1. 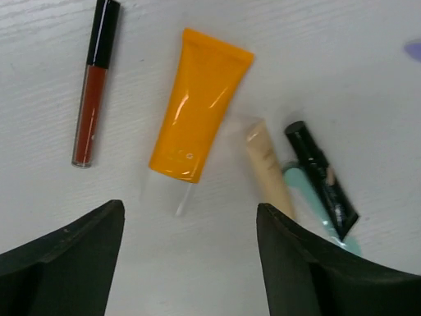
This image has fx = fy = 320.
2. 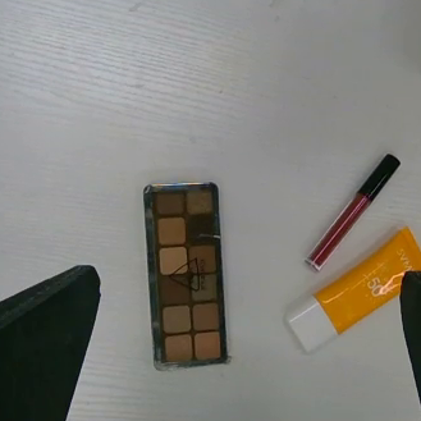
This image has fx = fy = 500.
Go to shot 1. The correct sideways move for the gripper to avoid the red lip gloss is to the right.
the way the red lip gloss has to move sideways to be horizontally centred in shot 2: left.
